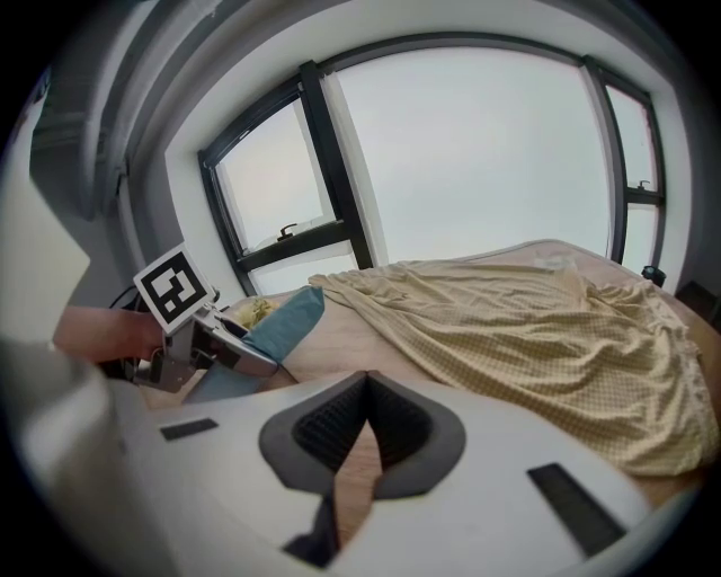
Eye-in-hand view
i need the depth for the umbrella near (282,321)
Give it in cm. Answer: Close to 22.4 centimeters.
Distance from camera to pixel (265,289) minus distance to pixel (291,410): what is it? Give it in cm. Answer: 109.0 centimeters farther.
What is the direct line distance between the umbrella near (282,321) and pixel (265,289)? Give it in cm. Answer: Around 110.8 centimeters, point to point.
Pixel (239,298) and pixel (433,200): which is further from the camera? Answer: Pixel (239,298) is deeper.
